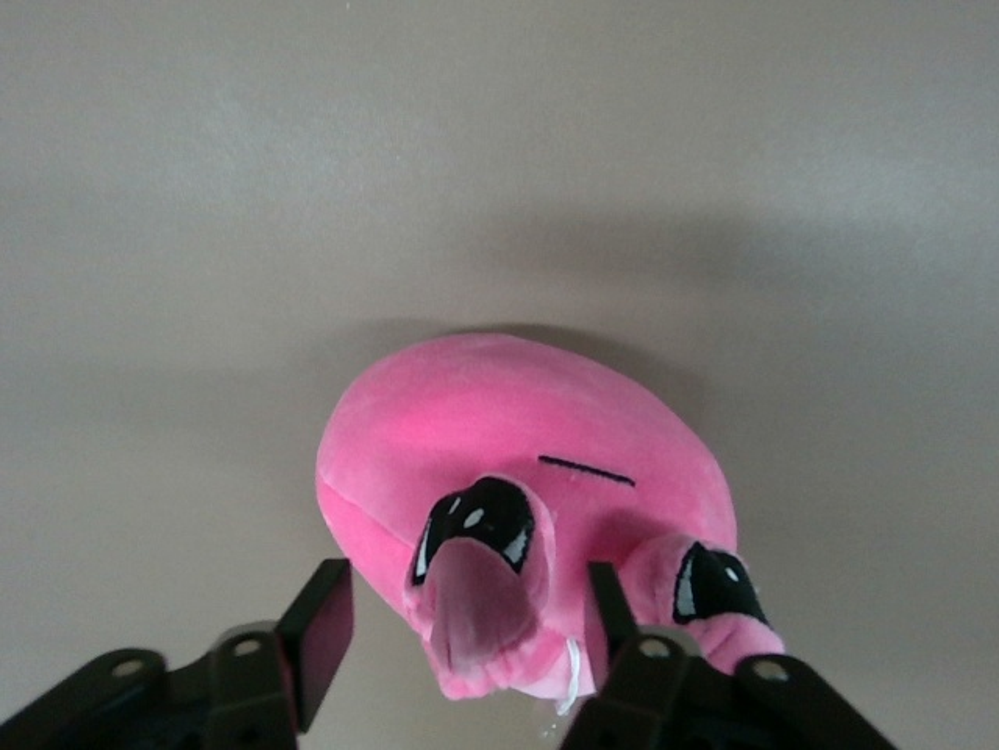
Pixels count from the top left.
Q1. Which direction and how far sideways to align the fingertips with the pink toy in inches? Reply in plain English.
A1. Best guess: 0.2 in to the right.

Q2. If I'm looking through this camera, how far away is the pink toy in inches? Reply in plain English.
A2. About 7.9 in.

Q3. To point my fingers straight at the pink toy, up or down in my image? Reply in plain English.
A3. Up in the wrist-cam view.

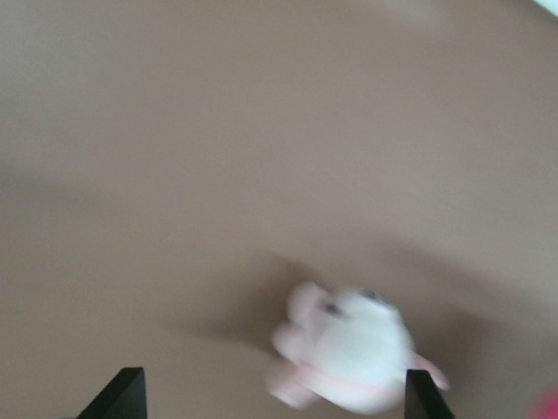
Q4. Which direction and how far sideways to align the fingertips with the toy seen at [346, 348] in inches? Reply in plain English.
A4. Best guess: 1.9 in to the right.

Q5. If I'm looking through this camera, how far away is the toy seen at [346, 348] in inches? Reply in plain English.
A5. About 15.7 in.

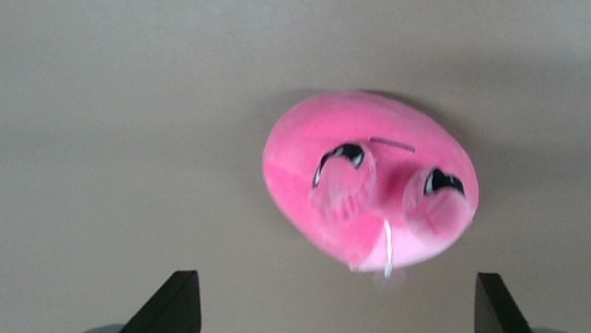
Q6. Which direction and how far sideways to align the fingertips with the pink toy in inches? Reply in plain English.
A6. Best guess: 0.7 in to the right.

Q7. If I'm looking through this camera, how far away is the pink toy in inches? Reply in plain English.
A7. About 13.0 in.

